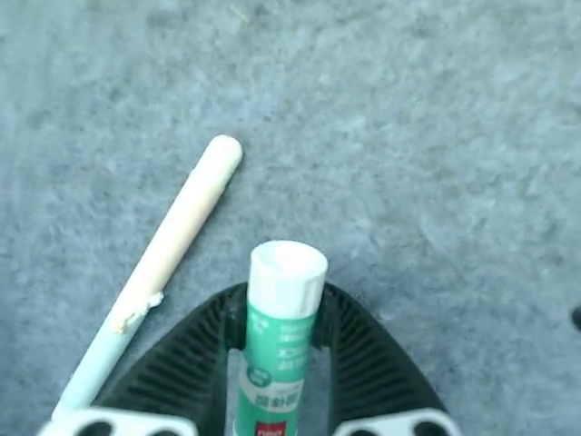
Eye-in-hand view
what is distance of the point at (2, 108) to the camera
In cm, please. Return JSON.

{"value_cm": 15.0}

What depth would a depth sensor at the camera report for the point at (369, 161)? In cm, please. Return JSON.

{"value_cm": 13.4}

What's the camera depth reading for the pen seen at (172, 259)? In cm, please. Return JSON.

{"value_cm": 14.5}

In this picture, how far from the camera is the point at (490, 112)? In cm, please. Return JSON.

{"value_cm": 12.4}

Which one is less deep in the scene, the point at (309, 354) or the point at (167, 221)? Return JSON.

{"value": "point at (309, 354)"}

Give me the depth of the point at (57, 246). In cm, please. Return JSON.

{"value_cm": 16.1}

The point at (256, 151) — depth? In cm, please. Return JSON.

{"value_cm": 13.9}

